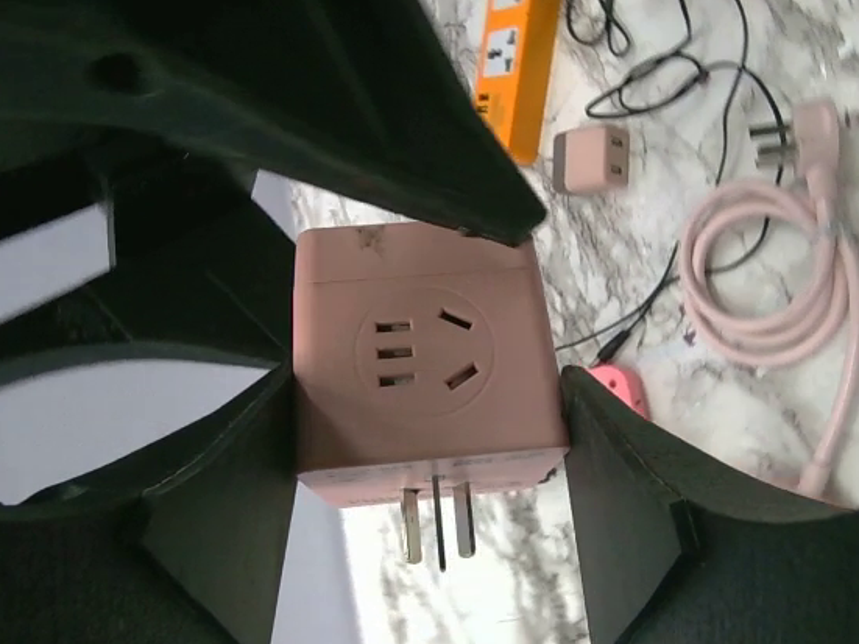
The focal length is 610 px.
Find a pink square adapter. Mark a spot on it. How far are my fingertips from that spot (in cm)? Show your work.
Where the fingertips would meet: at (434, 381), depth ≈ 14.9 cm
Pink square adapter: at (427, 367), depth ≈ 13.3 cm
Forward = object depth - fingertip depth = 13.3 - 14.9 = -1.6 cm
Right of the fingertips ≈ -0.1 cm
Down from the fingertips ≈ -0.5 cm
Total distance = sqrt(forward^2 + right^2 + down^2) = sqrt((-1.6)^2 + (-0.1)^2 + (-0.5)^2) = 1.7 cm
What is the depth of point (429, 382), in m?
0.13
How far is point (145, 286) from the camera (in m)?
0.18
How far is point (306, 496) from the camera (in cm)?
71.0
